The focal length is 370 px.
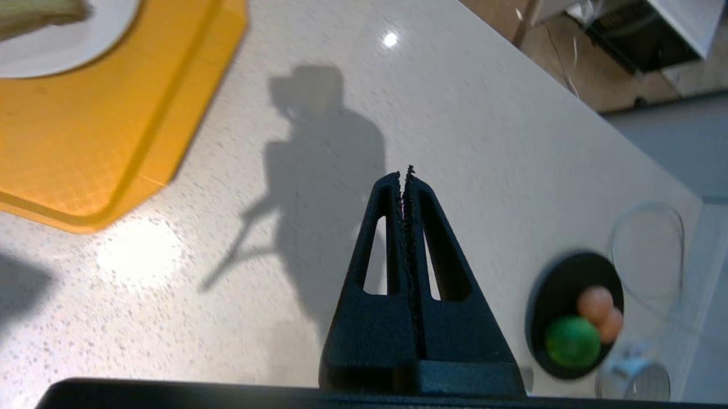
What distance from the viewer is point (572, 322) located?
506 millimetres

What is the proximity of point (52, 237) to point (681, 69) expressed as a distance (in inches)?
106.75

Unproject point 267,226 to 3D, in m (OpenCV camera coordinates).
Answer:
(-0.105, 0.021, 0.391)

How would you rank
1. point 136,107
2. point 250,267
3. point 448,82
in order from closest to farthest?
point 136,107, point 250,267, point 448,82

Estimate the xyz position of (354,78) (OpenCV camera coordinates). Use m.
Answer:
(-0.014, -0.148, 0.415)

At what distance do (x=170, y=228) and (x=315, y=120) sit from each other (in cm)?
18.4

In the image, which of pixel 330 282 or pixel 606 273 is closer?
pixel 330 282

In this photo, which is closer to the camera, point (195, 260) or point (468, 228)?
point (195, 260)

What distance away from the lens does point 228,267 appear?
37.8cm

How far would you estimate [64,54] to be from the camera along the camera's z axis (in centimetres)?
29.4

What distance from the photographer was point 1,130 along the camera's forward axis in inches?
11.65

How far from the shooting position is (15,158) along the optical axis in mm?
300

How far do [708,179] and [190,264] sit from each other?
97.0cm

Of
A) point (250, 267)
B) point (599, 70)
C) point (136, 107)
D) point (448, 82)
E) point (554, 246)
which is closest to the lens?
point (136, 107)

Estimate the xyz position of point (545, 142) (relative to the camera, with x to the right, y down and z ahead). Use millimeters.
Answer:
(263, -96, 533)

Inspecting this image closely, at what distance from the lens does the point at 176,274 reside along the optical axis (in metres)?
0.36

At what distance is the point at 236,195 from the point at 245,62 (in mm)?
137

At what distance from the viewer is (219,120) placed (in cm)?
36.5

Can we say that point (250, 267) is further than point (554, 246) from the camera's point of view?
No

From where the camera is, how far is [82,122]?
31.6 centimetres

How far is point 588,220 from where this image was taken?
1.909ft

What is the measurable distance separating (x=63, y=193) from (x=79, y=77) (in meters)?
0.10

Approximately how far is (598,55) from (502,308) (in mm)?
1790
